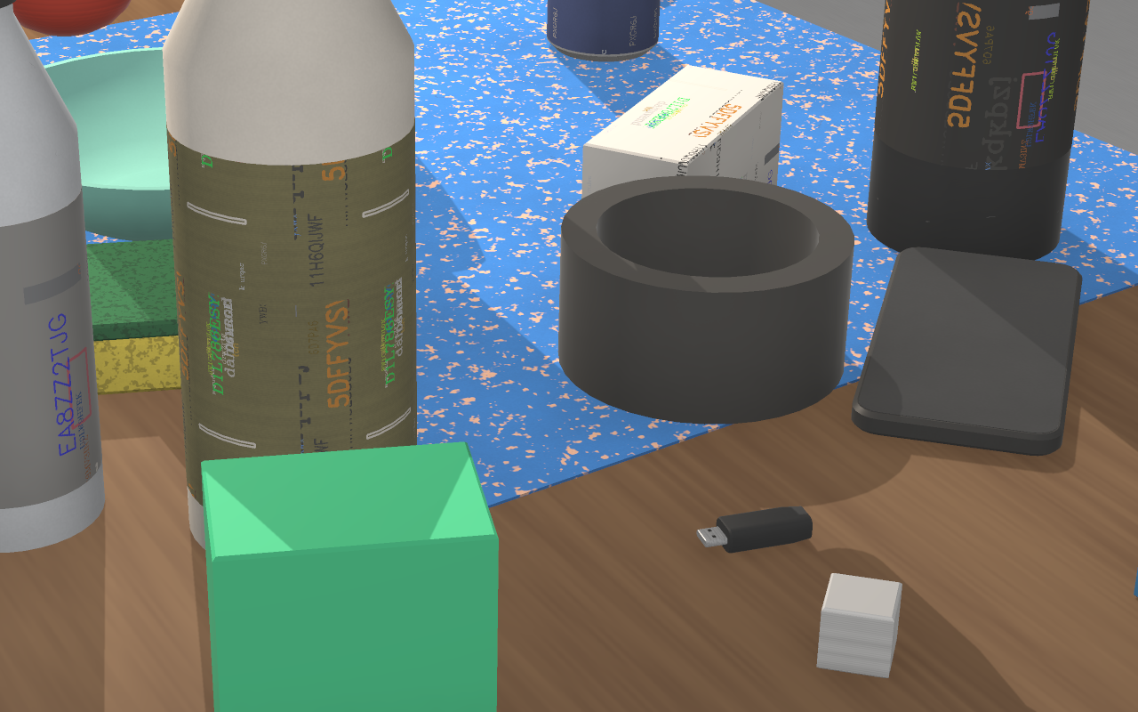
Q: Note to self: check how much farther the phone at 972,352 is from the camera than the plug at 758,529.
A: The additional distance from the camera to the phone at 972,352, beyond the plug at 758,529, is 0.107 m.
Q: Is the surface at 121,86 farther from the camera than the block at 859,625? Write 1 for yes and 0 for no.
A: 1
Q: What's the depth to the surface at 903,494?
A: The surface at 903,494 appears at a camera distance of 0.738 m.
Q: Estimate the distance between the camera and the surface at 991,256.
A: The z-distance from the camera to the surface at 991,256 is 0.883 m.
Q: Estimate how far from the lens the surface at 1060,126 is.
A: The camera is separated from the surface at 1060,126 by 0.881 m.
Q: Measured from the camera, is the surface at 291,693 farther than the surface at 561,570? Write 1 for yes and 0 for no.
A: 0
Q: What's the camera's distance to the surface at 468,554?
A: The surface at 468,554 is at a depth of 0.560 m.
